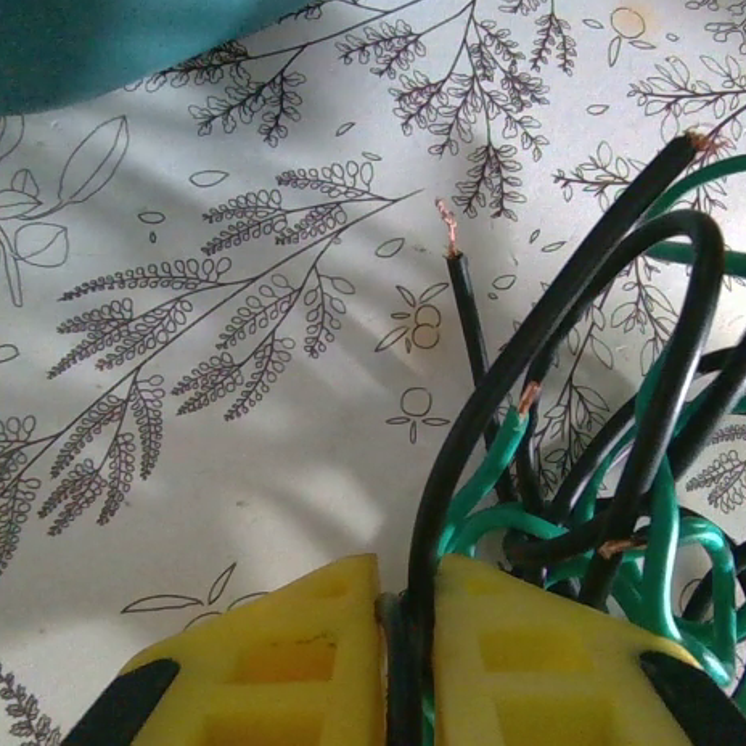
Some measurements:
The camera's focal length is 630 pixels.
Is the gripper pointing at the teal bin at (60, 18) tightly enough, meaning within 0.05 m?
No.
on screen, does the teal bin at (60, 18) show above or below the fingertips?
Above.
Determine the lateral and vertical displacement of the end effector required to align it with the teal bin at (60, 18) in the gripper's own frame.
5.1 cm to the left / 7.7 cm up.
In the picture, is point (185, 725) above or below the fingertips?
Below.
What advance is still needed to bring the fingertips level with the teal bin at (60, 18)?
3.4 cm.
